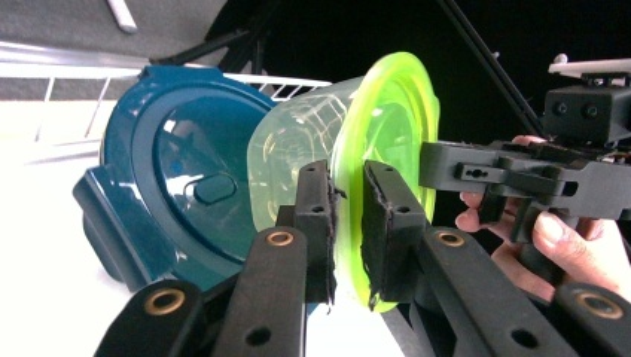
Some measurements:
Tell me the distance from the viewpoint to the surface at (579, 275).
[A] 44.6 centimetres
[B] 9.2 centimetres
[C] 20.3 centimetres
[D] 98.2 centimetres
C

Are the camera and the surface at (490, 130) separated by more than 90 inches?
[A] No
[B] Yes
A

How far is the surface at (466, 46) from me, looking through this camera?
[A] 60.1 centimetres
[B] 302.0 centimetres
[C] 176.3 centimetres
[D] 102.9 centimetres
D

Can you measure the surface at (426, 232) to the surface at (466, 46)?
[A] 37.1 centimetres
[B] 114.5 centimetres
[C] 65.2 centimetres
B

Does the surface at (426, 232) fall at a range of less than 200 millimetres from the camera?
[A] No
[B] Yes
B

